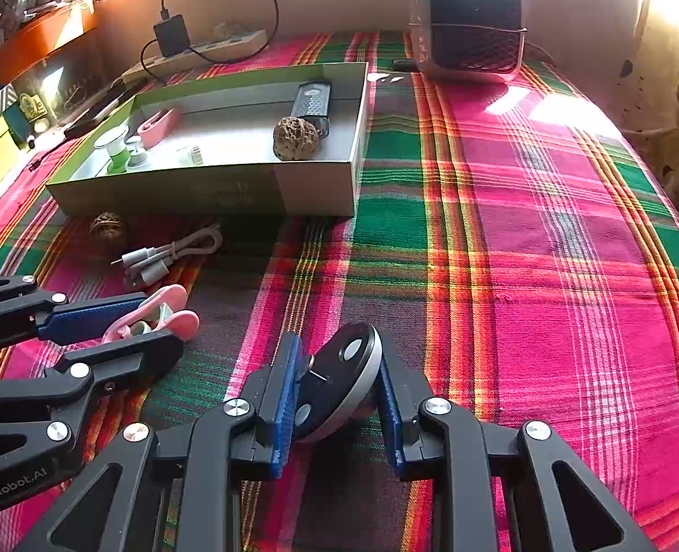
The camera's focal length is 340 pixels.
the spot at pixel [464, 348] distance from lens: 12.8 centimeters
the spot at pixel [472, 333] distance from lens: 13.1 centimeters
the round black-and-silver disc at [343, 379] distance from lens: 9.5 centimeters
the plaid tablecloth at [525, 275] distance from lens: 14.5 centimeters
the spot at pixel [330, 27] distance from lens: 44.6 centimeters
